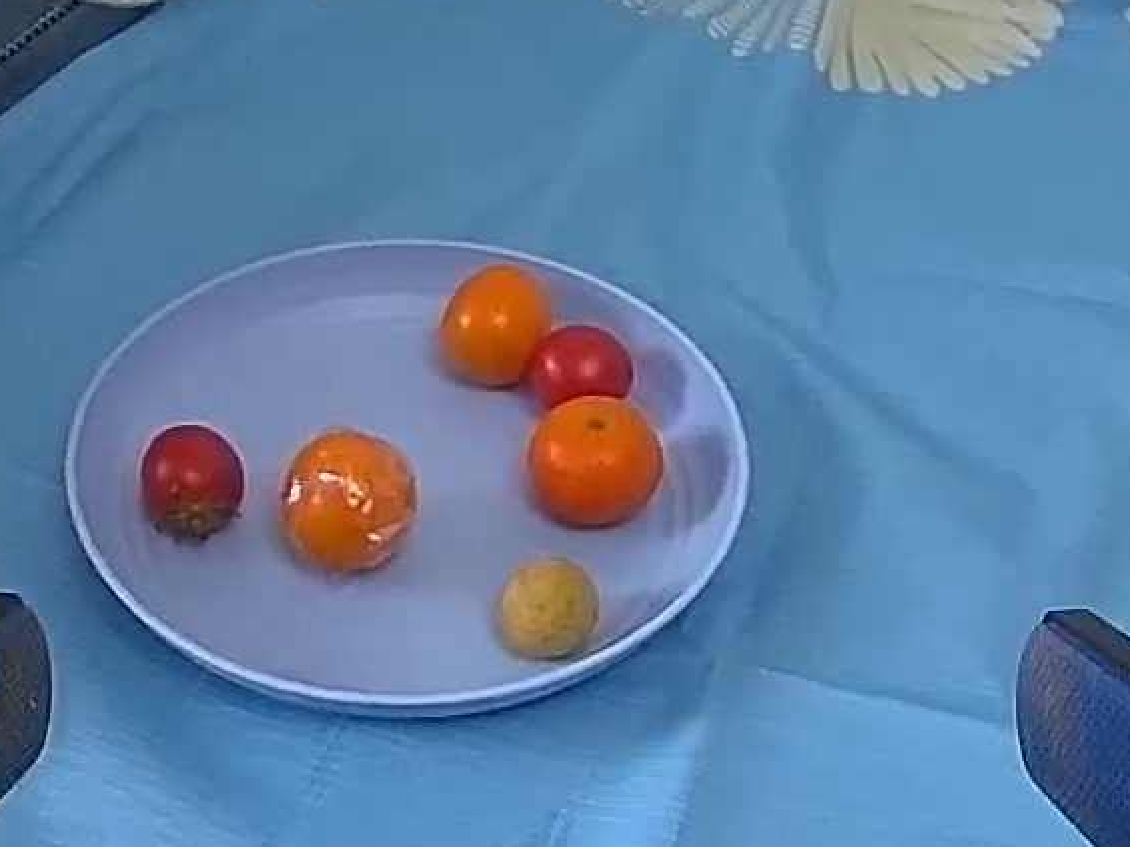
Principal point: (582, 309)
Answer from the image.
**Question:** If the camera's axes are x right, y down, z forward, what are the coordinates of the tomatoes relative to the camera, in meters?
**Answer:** (-0.097, 0.060, 0.411)

